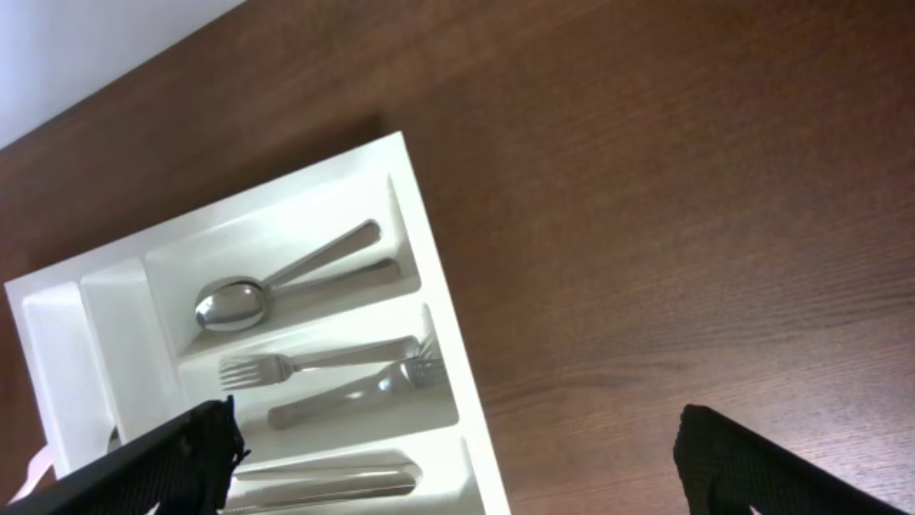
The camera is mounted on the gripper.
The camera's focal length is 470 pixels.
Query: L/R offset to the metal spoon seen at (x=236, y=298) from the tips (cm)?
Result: left 19.7
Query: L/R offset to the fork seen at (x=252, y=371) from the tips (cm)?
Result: left 18.7
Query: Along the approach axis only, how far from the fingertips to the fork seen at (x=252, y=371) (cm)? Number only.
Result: 27.0
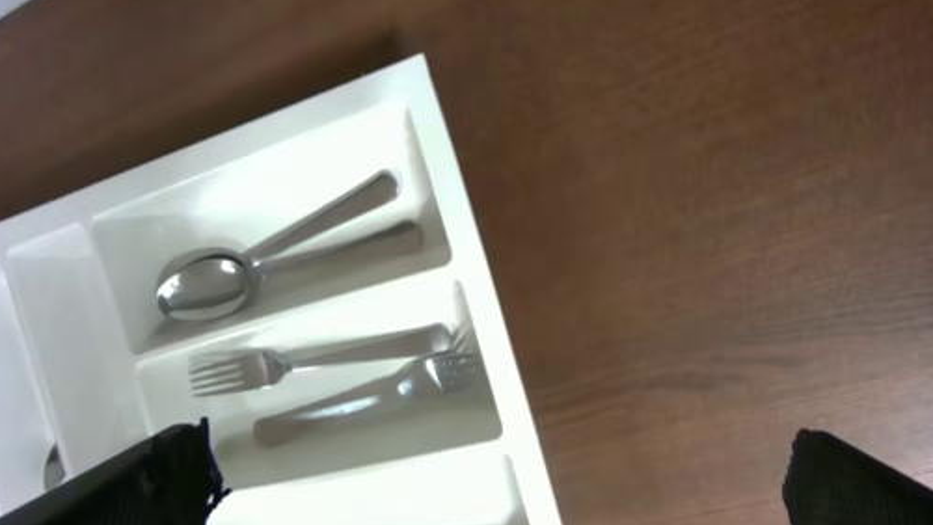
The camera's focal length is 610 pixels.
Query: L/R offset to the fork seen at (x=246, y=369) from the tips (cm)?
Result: left 17.7
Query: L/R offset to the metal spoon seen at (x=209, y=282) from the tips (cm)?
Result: left 19.8
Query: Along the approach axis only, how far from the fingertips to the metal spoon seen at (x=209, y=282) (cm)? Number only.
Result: 28.9
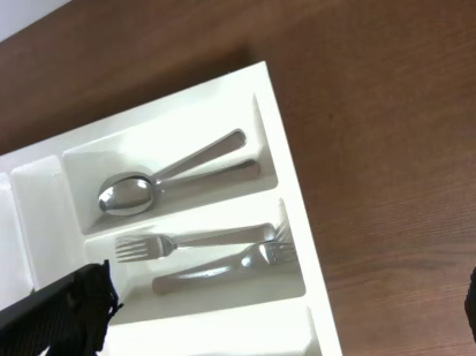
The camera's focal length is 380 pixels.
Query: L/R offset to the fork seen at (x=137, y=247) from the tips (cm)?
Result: left 17.6
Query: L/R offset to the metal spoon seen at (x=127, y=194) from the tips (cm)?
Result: left 18.4
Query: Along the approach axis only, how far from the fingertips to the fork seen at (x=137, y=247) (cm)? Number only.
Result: 27.3
